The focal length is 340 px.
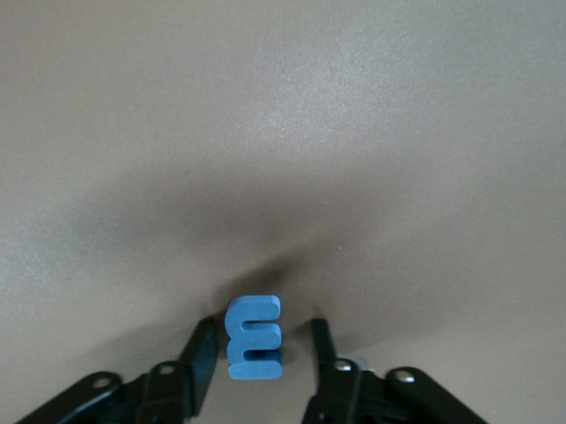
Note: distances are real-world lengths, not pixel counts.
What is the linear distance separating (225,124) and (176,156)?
0.024 metres

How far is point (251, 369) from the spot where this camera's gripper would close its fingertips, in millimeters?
16

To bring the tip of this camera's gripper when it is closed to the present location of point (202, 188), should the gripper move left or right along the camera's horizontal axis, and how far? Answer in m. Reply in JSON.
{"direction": "left", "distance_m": 0.024}

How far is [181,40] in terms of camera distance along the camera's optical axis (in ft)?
0.444

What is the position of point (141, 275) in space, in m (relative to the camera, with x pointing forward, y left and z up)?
(0.150, 0.063, -0.027)

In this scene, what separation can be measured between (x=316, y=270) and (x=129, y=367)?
97 mm

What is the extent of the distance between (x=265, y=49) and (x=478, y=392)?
18.0 centimetres

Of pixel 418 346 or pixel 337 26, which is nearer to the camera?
pixel 337 26

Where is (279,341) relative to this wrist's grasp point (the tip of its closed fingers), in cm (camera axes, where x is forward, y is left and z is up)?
(-1.4, -0.9, 0.4)

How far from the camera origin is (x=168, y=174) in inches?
5.64

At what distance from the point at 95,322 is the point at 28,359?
0.122 ft

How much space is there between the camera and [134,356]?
0.511 ft

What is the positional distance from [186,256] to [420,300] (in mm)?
105

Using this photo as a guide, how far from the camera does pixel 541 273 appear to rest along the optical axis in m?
0.150

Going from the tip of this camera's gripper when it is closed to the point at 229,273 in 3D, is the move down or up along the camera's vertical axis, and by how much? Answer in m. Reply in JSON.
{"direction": "up", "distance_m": 0.034}

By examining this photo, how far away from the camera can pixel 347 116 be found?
14.0 cm

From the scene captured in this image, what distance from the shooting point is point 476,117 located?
0.140m

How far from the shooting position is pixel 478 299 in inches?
5.96

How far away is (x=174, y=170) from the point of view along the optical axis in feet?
0.470

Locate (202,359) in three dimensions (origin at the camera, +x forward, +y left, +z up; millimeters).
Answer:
(134, 32, -57)

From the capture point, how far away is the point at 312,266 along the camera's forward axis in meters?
0.149

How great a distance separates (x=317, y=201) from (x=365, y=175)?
2.3 cm

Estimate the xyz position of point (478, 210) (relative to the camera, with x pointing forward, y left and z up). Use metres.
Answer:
(0.145, -0.083, 0.001)
